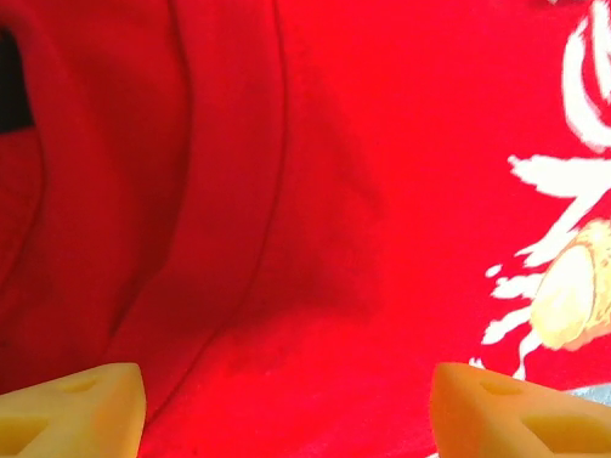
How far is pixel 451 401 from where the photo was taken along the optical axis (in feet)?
0.285

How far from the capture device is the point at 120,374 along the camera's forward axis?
0.083 metres

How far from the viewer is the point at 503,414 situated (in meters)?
0.072

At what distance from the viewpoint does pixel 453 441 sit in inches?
3.40

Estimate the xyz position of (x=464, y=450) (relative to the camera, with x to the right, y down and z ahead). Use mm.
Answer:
(26, 37, 82)

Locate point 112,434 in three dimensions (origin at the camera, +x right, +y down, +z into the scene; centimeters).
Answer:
(-3.2, 3.4, 7.9)

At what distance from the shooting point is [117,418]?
8.1 centimetres

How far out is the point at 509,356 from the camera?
18.6 cm

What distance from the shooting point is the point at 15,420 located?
0.232 feet

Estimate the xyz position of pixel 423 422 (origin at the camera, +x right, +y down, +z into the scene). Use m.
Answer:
(0.040, 0.066, 0.167)

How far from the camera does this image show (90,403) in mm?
73

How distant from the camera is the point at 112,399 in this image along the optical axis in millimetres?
78
